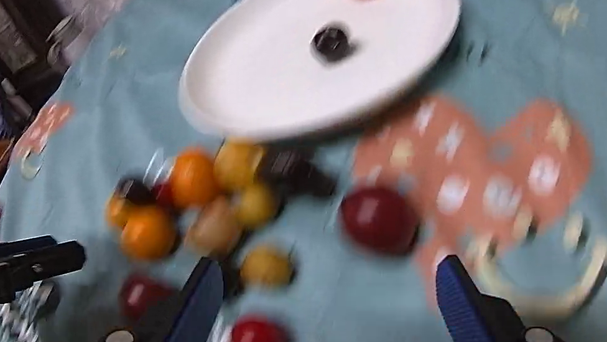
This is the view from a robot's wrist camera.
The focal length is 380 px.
Out of the small dark purple-red fruit at [379, 220] and the white plate, the one further from the camera is the white plate.
The small dark purple-red fruit at [379, 220] measures 0.042 m across.
Straight-line distance, the small dark purple-red fruit at [379, 220] to the white plate at [255, 79]: 0.210 m.
